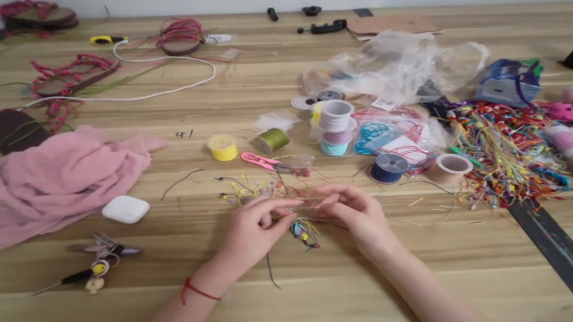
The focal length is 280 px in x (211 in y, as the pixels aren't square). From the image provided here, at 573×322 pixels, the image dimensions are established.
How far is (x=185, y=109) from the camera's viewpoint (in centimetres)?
59.3

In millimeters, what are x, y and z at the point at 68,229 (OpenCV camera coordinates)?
(-318, 133, 398)

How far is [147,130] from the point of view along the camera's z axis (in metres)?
0.54

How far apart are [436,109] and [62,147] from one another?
0.66 meters

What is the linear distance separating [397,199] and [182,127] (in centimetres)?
42.2

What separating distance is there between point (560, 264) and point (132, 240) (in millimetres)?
560

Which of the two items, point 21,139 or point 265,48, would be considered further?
point 265,48

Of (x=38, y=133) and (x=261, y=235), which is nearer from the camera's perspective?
(x=261, y=235)

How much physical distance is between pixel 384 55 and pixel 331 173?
1.050ft

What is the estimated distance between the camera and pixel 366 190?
17.58 inches

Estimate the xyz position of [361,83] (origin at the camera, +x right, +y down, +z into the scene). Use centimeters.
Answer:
(14.4, -19.9, 55.8)

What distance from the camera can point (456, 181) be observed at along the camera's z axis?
45.7cm

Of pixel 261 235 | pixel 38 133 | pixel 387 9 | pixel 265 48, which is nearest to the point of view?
pixel 261 235

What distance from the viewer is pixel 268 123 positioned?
55.5 centimetres

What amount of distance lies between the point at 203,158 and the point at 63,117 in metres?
0.35

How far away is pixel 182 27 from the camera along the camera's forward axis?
0.81 meters

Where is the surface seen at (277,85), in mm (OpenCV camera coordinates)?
(-21, -229, 656)

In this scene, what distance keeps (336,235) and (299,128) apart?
0.27 metres

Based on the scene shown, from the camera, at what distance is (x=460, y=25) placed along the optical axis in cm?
86.0

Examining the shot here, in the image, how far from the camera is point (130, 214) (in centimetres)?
39.2

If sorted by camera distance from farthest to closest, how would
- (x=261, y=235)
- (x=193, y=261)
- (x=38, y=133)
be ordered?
(x=38, y=133), (x=193, y=261), (x=261, y=235)

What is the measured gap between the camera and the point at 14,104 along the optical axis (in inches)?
24.48
